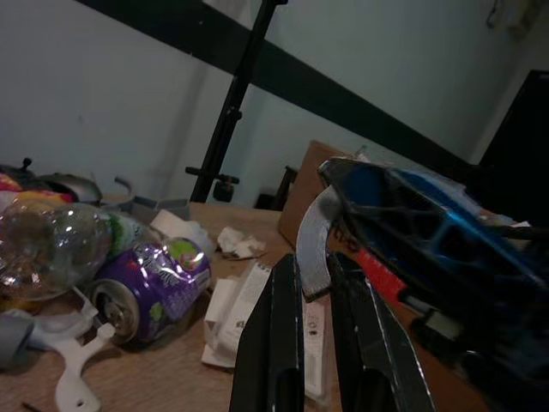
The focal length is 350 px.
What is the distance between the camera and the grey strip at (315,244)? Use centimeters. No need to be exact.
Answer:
10 cm.
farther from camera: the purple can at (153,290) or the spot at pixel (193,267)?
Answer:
The spot at pixel (193,267).
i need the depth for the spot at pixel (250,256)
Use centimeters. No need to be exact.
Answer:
46 cm.
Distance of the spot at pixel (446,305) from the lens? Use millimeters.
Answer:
103 mm.
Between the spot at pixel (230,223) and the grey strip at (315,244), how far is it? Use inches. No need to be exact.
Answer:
18 in.
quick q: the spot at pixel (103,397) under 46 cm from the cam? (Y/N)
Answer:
Y.
